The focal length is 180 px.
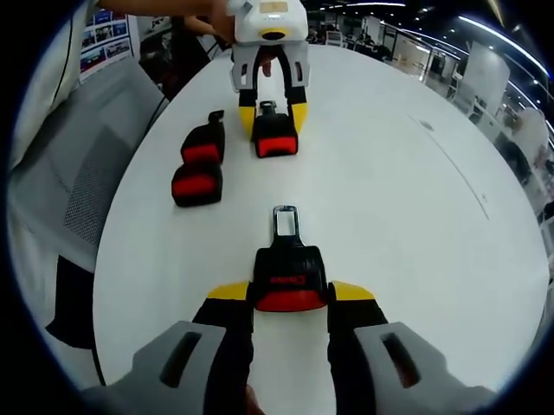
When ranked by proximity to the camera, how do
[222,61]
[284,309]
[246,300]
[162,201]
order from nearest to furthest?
[246,300] < [284,309] < [162,201] < [222,61]

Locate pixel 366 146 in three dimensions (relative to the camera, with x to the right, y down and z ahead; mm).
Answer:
(126, -90, 247)

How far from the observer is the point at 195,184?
158mm

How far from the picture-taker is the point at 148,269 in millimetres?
136

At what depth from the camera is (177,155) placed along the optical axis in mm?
233

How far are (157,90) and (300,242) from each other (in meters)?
0.508

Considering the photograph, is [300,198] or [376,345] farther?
[300,198]

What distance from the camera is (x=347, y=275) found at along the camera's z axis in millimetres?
140

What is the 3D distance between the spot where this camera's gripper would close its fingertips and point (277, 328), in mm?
33

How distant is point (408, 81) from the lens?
1.935 feet

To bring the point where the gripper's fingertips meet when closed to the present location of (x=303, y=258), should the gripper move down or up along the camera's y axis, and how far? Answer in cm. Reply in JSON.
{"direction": "up", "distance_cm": 2.5}

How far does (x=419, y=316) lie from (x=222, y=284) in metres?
0.181

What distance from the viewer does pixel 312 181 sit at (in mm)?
201

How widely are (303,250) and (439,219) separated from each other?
0.623 feet

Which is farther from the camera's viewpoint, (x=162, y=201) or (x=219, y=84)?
(x=219, y=84)

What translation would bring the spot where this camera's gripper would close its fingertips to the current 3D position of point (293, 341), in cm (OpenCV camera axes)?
(0.4, 3.9, -1.6)

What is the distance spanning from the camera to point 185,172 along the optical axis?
0.530ft

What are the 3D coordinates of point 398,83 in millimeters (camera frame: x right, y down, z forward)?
(492, -524, 533)

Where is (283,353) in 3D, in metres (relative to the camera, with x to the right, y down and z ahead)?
(0.000, 0.108, 0.104)

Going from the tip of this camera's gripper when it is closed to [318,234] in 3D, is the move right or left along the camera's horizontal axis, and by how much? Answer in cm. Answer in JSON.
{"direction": "right", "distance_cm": 2.8}

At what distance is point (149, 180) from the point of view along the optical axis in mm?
205

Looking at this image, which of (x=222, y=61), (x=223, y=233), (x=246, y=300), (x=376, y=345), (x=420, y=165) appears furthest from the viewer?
(x=222, y=61)

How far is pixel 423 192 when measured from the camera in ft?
0.645

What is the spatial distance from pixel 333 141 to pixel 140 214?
277 mm

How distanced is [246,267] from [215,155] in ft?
0.410

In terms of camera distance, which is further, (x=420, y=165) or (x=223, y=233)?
(x=420, y=165)

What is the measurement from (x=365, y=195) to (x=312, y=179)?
6.4cm
